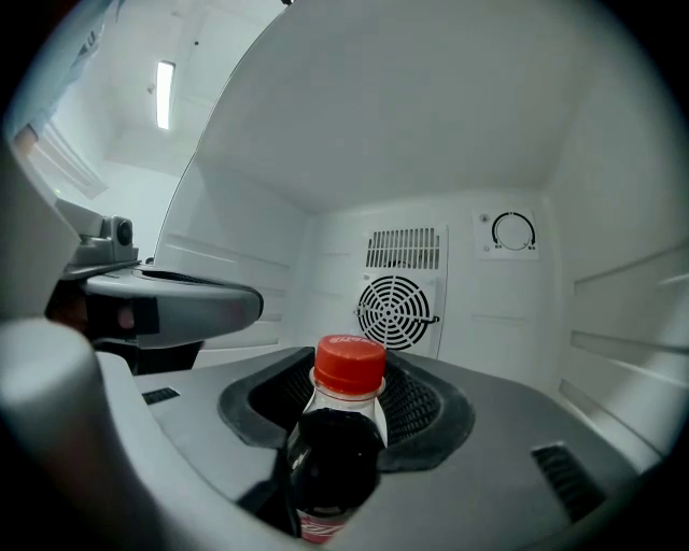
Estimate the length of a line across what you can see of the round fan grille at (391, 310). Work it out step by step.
Physical span ≈ 9.0 cm
Edge pixels: (366, 286), (420, 337)
Span in pixels = √((420 - 366)² + (337 - 286)²) = 74 px
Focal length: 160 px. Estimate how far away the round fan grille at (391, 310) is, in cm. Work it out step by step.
Depth = focal length × physical span / span in pixels = 160 × 9.0 / 74 = 19.5 cm
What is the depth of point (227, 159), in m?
0.15
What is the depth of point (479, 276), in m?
0.15
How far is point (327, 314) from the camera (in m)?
0.24
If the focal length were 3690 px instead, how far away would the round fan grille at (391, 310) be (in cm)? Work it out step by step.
Depth = focal length × physical span / span in pixels = 3690 × 9.0 / 74 = 448.8 cm
